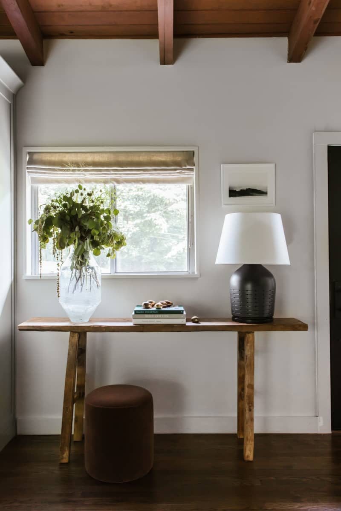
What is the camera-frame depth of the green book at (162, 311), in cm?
222.5
